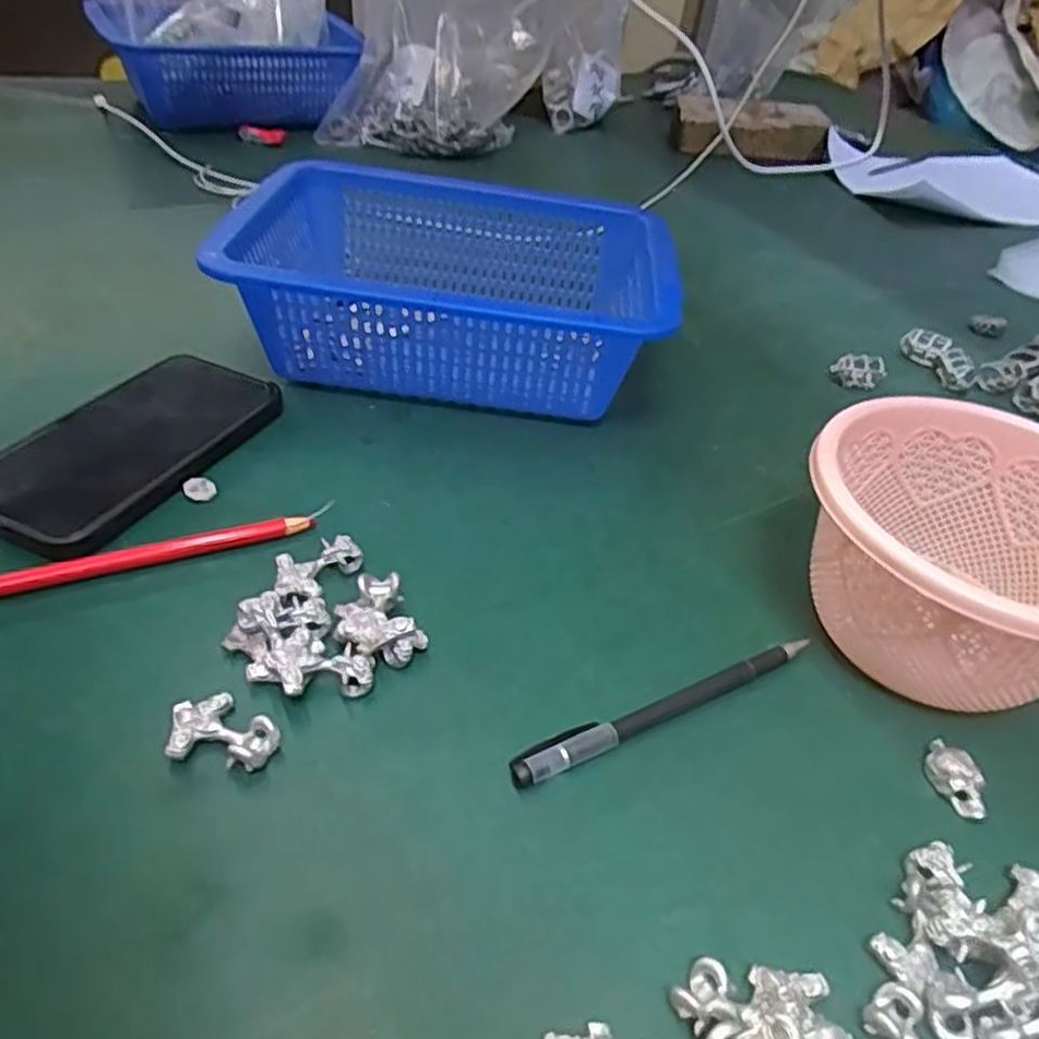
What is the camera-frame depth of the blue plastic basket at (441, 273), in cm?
50.1
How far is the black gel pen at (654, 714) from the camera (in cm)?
32.8
